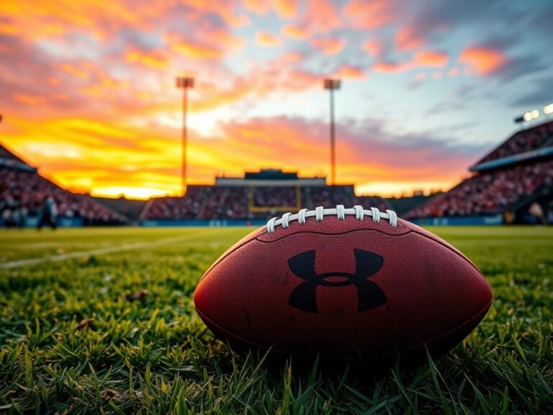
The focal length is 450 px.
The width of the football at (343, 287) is fourteen centimetres.
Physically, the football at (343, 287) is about twenty-seven centimetres in length.
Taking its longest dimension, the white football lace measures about twelve centimetres.
